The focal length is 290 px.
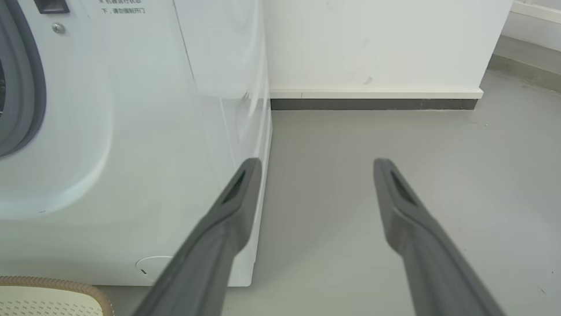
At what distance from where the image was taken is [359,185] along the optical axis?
701 millimetres

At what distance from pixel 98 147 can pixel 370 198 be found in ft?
1.789

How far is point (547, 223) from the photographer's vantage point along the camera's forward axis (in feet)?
1.886

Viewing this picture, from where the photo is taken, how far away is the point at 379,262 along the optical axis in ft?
1.804

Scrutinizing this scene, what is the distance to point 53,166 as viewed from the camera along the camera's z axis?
13.76 inches

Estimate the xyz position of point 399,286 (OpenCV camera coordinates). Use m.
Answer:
(0.219, 0.238, 0.511)

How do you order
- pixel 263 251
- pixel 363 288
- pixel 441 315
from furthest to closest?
pixel 263 251 > pixel 363 288 > pixel 441 315

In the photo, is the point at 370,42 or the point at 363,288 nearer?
the point at 363,288

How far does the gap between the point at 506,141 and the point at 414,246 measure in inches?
37.70

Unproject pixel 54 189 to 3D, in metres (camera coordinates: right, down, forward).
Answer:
(-0.275, 0.039, 0.374)

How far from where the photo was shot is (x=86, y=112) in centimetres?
29.2

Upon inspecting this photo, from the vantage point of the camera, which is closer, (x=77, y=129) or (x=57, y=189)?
(x=77, y=129)

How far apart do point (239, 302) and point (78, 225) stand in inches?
11.08

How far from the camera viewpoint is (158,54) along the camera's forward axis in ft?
0.740

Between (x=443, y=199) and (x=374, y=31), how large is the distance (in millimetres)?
482

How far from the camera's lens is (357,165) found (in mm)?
751

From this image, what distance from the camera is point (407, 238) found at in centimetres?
8.1

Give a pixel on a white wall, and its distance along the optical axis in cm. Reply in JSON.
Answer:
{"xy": [378, 14], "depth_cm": 72.6}
